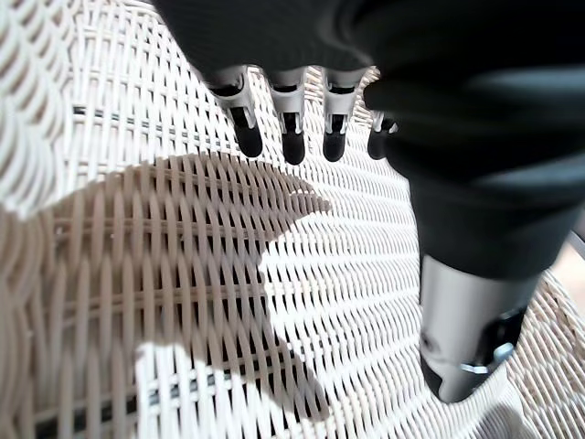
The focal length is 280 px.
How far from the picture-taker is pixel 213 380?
104 millimetres

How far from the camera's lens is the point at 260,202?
162mm

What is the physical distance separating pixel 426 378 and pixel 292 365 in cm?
5.9

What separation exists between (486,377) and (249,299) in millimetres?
89

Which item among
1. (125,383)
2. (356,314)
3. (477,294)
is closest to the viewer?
(477,294)

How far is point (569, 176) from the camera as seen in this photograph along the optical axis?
0.047m

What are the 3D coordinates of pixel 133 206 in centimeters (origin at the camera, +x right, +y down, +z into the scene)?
(-6.6, -1.2, 11.5)

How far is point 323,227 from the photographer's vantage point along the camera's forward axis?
0.615 feet

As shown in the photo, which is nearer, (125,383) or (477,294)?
(477,294)

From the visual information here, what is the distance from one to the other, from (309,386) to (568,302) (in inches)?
10.44

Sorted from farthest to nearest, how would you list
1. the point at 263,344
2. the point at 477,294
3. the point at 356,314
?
the point at 356,314 → the point at 263,344 → the point at 477,294

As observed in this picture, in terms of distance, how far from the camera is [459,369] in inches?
3.05

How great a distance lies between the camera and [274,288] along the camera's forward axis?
14.0cm

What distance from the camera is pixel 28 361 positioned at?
0.075 metres

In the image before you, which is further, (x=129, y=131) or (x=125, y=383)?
(x=129, y=131)

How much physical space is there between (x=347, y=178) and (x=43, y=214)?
0.638 ft

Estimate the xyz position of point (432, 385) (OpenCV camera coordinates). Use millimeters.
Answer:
(41, 46, 89)

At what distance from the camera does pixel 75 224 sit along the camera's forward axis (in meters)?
0.100

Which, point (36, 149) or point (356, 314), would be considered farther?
point (356, 314)

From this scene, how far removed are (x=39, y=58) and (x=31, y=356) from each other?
9.9 cm

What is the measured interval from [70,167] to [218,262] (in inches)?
2.56

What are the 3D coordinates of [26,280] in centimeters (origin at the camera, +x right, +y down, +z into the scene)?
(-7.6, 1.2, 8.0)

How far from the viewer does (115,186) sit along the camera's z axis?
0.376ft
